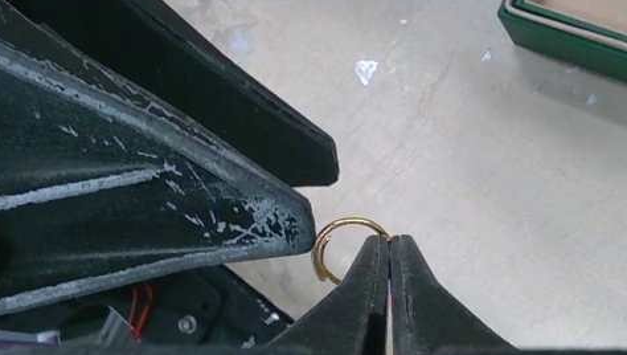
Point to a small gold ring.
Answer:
(347, 232)

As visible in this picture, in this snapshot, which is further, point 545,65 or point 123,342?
point 123,342

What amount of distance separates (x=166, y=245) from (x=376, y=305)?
5.9 cm

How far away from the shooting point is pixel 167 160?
126 mm

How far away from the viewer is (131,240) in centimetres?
13.6

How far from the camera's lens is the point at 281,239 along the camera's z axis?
0.431ft

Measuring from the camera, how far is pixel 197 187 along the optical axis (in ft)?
0.420

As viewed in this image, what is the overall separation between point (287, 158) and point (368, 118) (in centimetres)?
24.1

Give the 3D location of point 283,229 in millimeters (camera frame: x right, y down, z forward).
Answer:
(-6, 12, 130)

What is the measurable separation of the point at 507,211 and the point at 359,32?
0.529ft

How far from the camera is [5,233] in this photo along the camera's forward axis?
13.9 cm

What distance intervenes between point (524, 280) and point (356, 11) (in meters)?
0.216

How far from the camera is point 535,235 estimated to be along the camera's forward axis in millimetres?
339

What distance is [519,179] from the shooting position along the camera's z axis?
345 millimetres

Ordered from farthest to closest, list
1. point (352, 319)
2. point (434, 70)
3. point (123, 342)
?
1. point (123, 342)
2. point (434, 70)
3. point (352, 319)

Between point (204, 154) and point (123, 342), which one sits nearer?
point (204, 154)

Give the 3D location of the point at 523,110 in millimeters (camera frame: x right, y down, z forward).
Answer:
(131, -42, 346)

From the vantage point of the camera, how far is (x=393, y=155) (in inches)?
15.24
